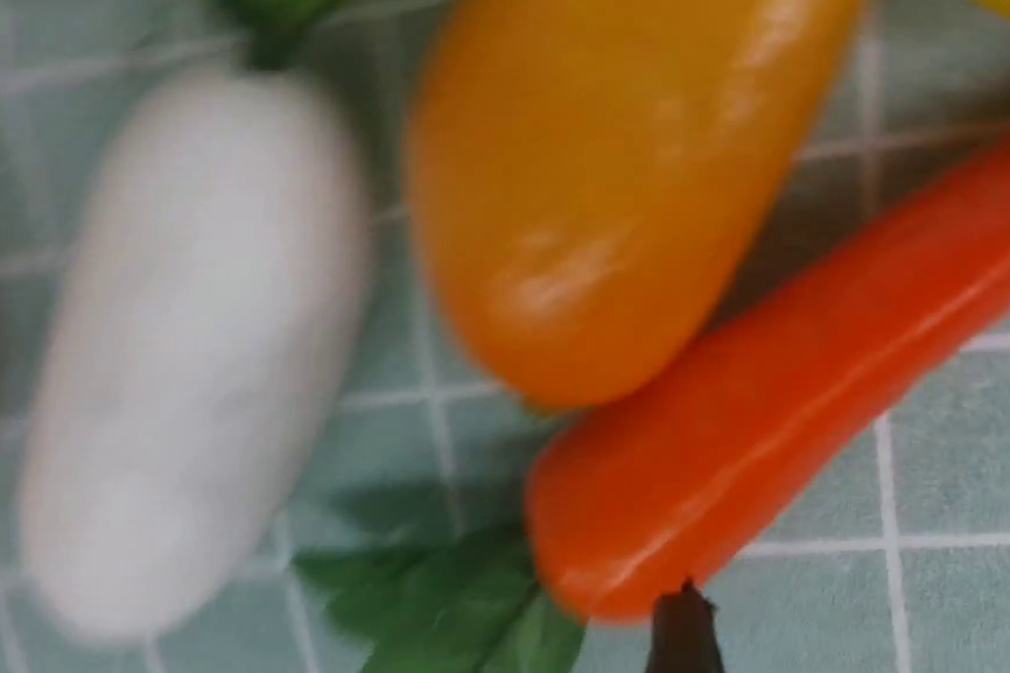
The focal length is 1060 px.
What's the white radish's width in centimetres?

5.9 centimeters

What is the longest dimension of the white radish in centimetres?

12.8 centimeters

